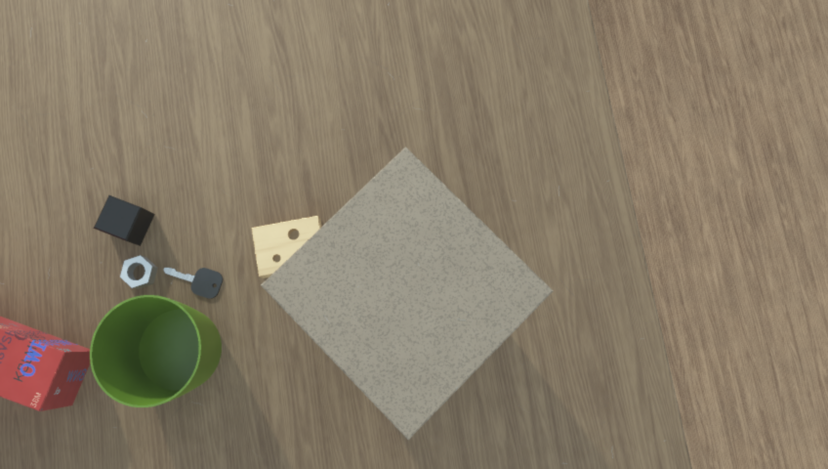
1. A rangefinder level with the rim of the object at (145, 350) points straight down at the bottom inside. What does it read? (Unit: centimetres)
7.4
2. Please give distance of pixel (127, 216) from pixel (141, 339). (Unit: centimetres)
11.0
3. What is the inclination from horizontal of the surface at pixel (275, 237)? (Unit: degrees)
0
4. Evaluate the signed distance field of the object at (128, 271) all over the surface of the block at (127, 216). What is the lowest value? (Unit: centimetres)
1.1
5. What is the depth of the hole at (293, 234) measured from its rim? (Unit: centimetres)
1.1
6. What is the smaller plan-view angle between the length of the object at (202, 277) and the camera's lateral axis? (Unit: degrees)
18
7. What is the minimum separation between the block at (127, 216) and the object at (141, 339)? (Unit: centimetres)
6.2
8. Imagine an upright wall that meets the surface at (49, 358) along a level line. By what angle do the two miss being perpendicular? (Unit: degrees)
0
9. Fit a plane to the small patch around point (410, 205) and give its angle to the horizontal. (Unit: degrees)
0
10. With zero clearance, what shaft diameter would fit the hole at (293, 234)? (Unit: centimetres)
1.0
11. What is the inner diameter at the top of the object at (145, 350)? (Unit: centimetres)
8.3
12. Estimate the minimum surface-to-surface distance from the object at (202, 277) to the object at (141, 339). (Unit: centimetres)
1.3
